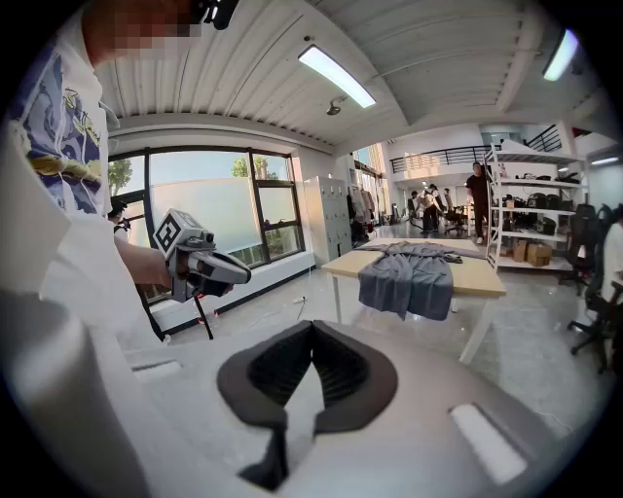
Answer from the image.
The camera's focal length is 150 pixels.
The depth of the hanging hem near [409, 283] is 0.6 meters.
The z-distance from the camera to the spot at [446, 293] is 0.5 meters.
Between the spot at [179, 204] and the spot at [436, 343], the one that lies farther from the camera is the spot at [179, 204].
